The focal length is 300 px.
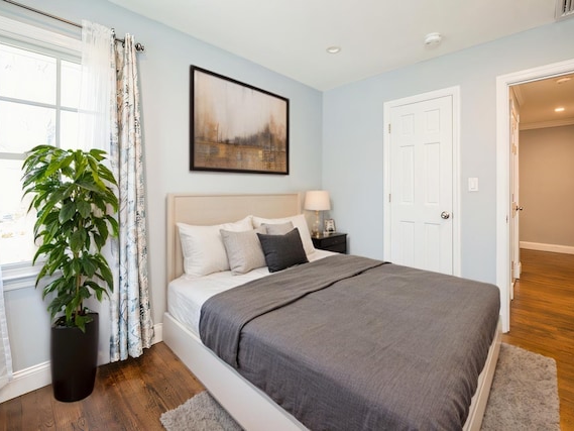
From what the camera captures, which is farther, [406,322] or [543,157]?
[543,157]

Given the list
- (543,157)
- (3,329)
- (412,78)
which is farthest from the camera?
(543,157)

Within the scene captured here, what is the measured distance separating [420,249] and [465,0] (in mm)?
2216

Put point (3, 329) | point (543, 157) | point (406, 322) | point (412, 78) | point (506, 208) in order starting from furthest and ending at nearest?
point (543, 157) → point (412, 78) → point (506, 208) → point (3, 329) → point (406, 322)

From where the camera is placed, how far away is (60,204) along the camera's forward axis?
6.43 feet

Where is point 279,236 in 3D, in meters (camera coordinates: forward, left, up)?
(2.55, 0.05, -0.18)

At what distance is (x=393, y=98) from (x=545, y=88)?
2.19 m

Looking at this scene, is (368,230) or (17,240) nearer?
(17,240)

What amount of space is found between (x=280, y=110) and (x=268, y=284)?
2.24 meters

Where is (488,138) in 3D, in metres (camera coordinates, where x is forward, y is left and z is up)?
(2.70, -1.88, 0.71)

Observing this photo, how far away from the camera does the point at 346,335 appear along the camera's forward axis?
4.42 feet

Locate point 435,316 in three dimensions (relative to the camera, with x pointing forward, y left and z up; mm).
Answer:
(1524, -773, -525)

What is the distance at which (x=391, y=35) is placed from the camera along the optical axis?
259cm

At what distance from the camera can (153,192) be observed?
253 cm

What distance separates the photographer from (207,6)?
2259 mm

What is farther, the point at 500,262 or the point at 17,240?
the point at 500,262

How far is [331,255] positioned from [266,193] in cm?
104

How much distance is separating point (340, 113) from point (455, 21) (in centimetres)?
166

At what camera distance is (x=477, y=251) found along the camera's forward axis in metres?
2.80

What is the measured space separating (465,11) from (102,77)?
105 inches

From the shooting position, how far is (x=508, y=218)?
2691mm

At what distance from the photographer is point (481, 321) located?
152 cm

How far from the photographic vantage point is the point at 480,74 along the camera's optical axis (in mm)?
2718
